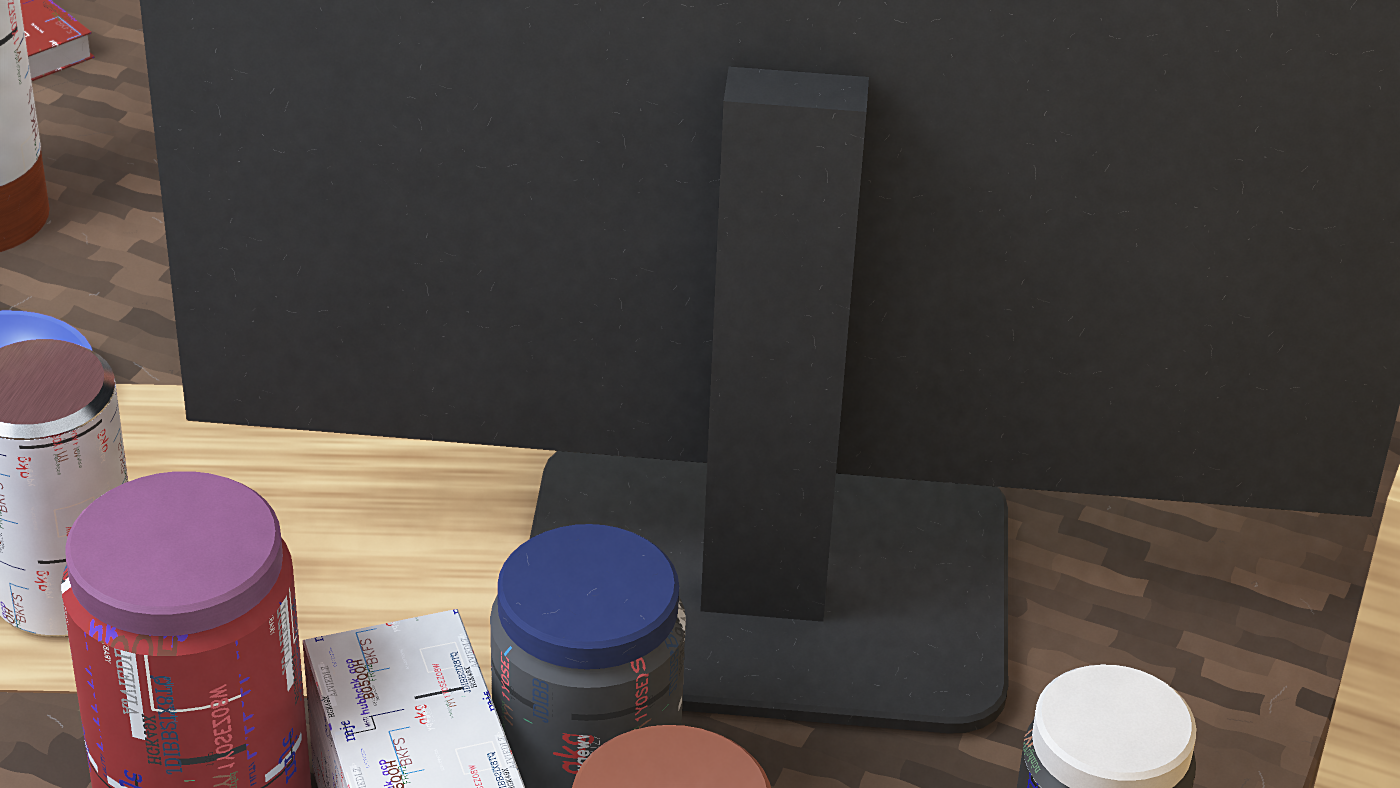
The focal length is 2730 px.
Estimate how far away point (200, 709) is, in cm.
103.3
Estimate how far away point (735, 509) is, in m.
1.18
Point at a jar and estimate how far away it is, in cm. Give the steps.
Position in the image: (185, 637)
Endpoints: (69, 643), (297, 624)
Size in pixels = √((297 - 69)² + (643 - 624)²) = 229 px
Actual size ≈ 8.6 cm
Depth = focal length · actual size / size in pixels = 2730 · 8.6 / 229 = 102.5 cm
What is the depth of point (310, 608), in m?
1.23
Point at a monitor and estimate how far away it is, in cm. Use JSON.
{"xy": [803, 281], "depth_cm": 109.8}
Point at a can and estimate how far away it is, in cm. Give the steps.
Position in the image: (50, 469)
Endpoints: (63, 636), (64, 341)
Size in pixels = √((64 - 63)² + (636 - 341)²) = 295 px
Actual size ≈ 13.2 cm
Depth = focal length · actual size / size in pixels = 2730 · 13.2 / 295 = 122.2 cm
